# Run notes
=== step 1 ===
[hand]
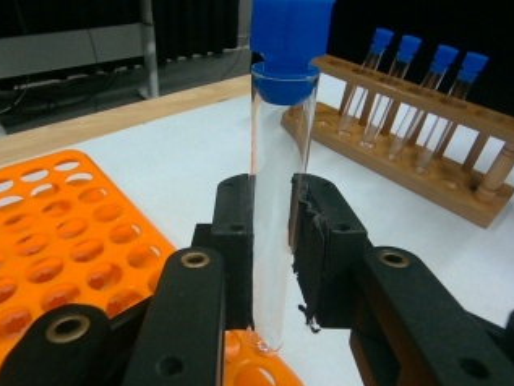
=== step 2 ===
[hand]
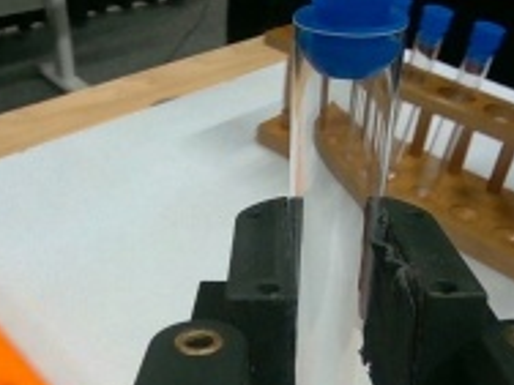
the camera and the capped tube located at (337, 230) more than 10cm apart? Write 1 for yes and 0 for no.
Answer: 0
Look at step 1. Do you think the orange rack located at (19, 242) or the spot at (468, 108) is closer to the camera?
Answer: The orange rack located at (19, 242)
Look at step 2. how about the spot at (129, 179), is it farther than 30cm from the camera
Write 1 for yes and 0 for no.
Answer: 1
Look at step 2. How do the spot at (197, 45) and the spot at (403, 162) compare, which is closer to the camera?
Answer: The spot at (403, 162)
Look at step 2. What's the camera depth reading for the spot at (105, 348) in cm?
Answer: 28.4cm
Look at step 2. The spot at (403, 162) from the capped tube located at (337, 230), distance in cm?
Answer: 35.2cm
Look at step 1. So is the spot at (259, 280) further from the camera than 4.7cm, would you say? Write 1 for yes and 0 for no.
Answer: 1
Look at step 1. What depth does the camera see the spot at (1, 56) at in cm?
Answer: 134.9cm
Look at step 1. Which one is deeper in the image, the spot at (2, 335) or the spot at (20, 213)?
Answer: The spot at (20, 213)
